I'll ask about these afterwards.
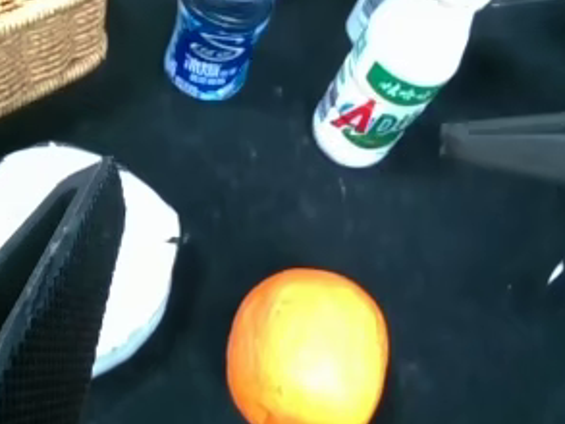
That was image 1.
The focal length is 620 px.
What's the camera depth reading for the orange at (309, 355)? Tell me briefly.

Roughly 25.1 centimetres from the viewpoint.

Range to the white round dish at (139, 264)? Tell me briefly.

Approximately 28.0 centimetres.

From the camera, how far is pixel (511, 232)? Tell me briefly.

Somewhere near 39.4 centimetres.

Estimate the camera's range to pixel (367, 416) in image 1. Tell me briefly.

Pixel (367, 416) in image 1 sits about 26.2 centimetres away.

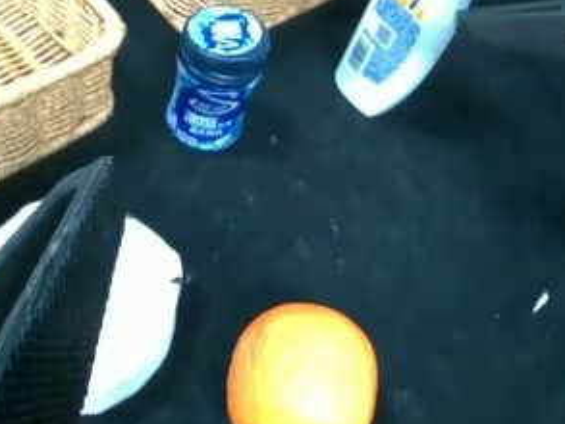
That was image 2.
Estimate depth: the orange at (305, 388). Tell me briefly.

It's roughly 27.2 centimetres from the lens.

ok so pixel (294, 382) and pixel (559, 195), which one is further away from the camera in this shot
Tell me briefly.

Pixel (559, 195) lies farther out.

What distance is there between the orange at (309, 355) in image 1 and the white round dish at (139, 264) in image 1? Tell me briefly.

About 8.7 centimetres apart.

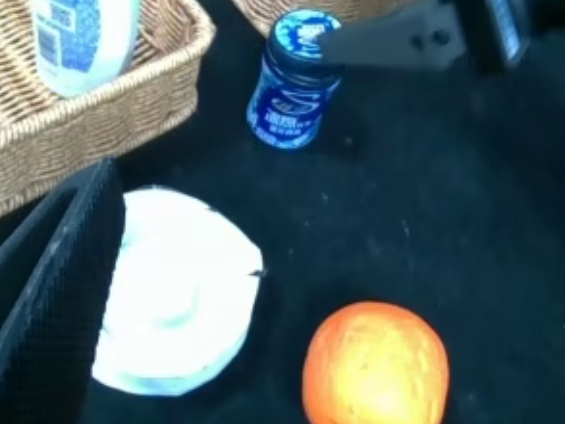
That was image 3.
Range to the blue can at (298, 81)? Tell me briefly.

35.7 centimetres.

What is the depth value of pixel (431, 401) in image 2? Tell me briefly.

Pixel (431, 401) in image 2 sits about 35.4 centimetres away.

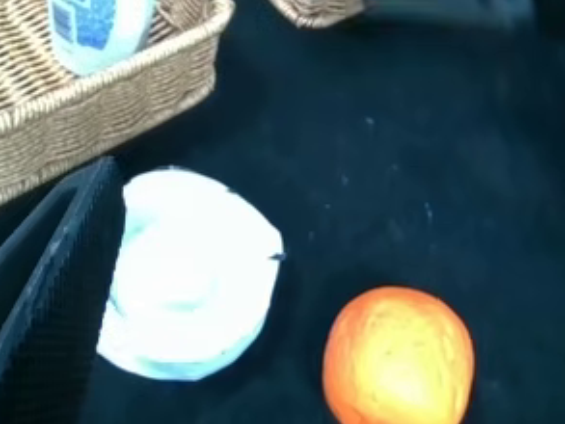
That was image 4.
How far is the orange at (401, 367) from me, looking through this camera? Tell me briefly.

I'd say 27.2 centimetres.

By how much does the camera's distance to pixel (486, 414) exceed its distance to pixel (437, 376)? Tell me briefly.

Pixel (486, 414) is farther by 6.3 centimetres.

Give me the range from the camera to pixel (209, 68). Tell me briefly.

That's 37.3 centimetres.

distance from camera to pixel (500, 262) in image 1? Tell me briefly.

Around 38.0 centimetres.

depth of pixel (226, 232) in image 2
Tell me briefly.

Looks like 37.5 centimetres.

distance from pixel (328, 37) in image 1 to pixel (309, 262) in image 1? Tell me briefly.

Approximately 17.0 centimetres.

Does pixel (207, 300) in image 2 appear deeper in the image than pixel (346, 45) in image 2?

no

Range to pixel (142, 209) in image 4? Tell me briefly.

Its depth is about 32.2 centimetres.

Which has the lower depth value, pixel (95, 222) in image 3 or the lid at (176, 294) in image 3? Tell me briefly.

Pixel (95, 222) in image 3 is in front.

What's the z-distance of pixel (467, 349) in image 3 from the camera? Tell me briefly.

Somewhere near 37.0 centimetres.

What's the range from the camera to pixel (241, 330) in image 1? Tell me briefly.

It's 26.5 centimetres away.

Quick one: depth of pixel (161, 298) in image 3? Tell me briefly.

Approximately 32.5 centimetres.

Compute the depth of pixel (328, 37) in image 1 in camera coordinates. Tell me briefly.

It's roughly 42.4 centimetres from the lens.

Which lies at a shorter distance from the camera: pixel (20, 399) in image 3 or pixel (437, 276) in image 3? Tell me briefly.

Should be pixel (20, 399) in image 3.

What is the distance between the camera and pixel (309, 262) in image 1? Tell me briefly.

Roughly 34.2 centimetres.

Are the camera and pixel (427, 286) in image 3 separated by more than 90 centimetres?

no

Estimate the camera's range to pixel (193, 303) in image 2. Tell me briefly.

About 34.7 centimetres.

